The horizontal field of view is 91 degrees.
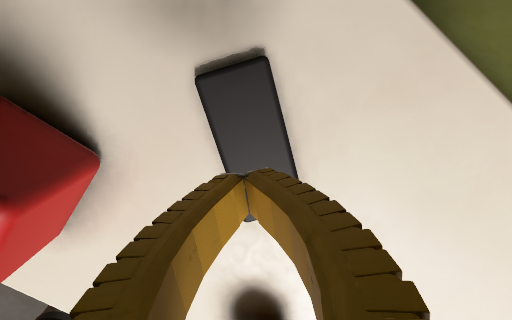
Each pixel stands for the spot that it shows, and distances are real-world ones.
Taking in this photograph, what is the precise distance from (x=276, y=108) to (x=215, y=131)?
0.07 metres

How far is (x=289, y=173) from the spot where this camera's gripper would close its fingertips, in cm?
12.9

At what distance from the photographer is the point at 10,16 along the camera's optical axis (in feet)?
0.81

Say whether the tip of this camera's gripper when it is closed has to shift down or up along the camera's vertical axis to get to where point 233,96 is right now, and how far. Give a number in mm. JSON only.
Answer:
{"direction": "up", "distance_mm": 86}

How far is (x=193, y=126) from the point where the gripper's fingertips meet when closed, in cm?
14.5

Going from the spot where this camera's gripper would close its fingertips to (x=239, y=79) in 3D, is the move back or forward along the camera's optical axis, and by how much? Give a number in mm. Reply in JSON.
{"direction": "forward", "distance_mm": 88}

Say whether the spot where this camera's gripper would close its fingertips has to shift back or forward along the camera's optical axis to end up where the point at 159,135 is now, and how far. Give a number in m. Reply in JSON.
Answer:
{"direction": "forward", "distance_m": 0.119}

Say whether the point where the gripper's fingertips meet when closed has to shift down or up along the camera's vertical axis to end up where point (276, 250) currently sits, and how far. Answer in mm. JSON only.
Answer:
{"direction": "down", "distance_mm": 100}

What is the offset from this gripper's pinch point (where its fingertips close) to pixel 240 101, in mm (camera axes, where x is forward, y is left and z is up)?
(95, 10, 81)

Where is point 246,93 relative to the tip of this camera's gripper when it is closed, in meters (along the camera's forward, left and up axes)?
(0.093, 0.004, 0.089)

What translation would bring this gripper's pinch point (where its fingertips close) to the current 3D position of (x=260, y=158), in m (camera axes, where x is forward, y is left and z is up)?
(0.115, -0.011, 0.022)

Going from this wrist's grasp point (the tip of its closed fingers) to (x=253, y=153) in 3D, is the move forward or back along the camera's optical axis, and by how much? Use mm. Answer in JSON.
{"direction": "forward", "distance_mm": 113}

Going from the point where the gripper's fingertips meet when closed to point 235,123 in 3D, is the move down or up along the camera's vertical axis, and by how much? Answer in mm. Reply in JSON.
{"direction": "up", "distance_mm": 59}

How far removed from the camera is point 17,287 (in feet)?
1.13

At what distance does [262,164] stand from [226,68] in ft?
0.35

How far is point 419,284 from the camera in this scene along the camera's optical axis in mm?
363

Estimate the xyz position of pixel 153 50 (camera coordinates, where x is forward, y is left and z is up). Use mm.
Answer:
(258, 105, 112)

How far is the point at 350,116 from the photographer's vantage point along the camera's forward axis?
286 mm

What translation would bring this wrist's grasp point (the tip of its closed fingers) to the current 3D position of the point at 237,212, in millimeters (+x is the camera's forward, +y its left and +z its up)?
(-19, 5, -10)

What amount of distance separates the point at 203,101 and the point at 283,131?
3.54 inches
